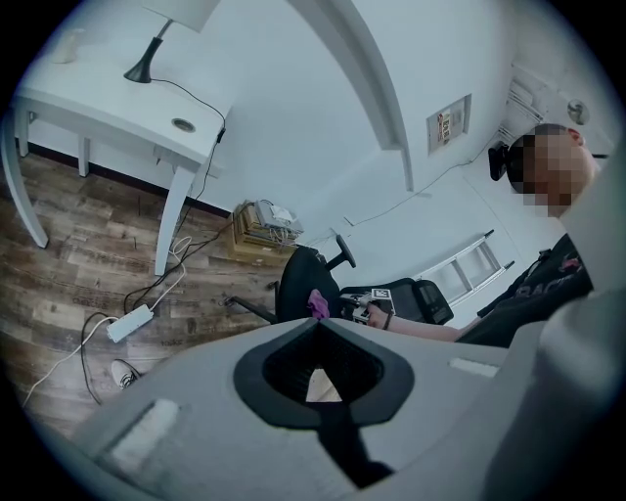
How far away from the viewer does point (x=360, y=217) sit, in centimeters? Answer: around 162cm
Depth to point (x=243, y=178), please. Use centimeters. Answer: around 90cm
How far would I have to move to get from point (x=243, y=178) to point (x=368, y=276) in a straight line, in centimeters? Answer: around 151cm
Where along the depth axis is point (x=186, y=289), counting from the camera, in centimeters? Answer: around 65cm
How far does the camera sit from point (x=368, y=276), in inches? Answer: around 62in
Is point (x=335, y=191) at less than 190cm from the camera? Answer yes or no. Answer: yes
